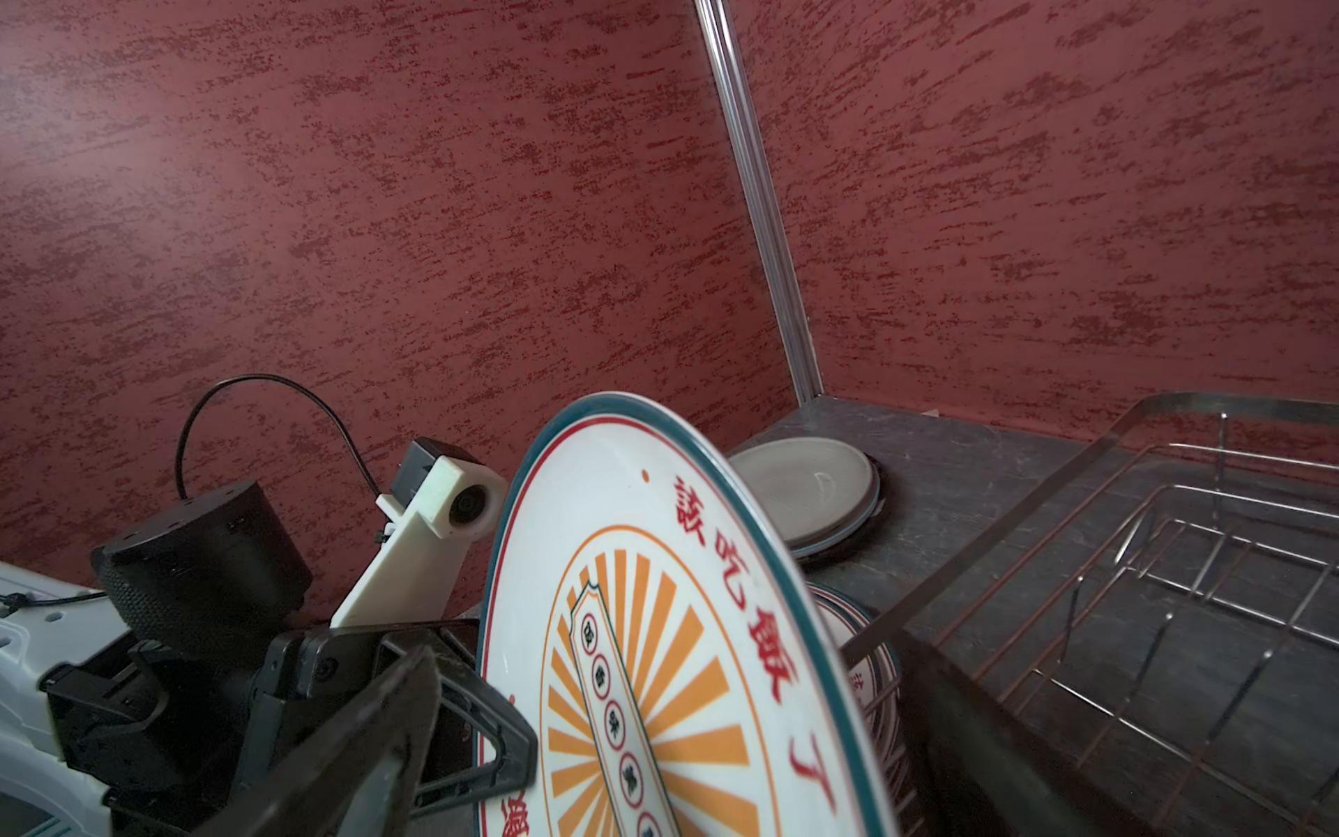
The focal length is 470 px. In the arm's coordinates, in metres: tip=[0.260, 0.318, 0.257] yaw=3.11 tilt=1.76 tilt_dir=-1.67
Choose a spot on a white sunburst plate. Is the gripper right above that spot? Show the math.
White sunburst plate: at (657, 649)
Spot straight below the gripper: (688, 754)
Error right in the picture: about -0.004 m
Error up in the picture: about 0.020 m
Picture right, in the arm's axes = (cos(yaw), sin(yaw)) = (cos(3.11), sin(3.11)) = (-1.000, 0.032)
Picture up, in the arm's axes = (-sin(yaw), cos(yaw)) = (-0.032, -1.000)
Move = error right * picture right + error up * picture up = -0.004 * (-1.000, 0.032) + 0.020 * (-0.032, -1.000) = (0.003, -0.020) m
Goal = tip + move = (0.260, 0.318) + (0.003, -0.020) = (0.263, 0.298) m
Distance to move = sqrt(0.003^2 + (-0.020)^2) = 0.02022 m
Lined up (within 0.02 m)? 0.02022 >= 0.02, so no
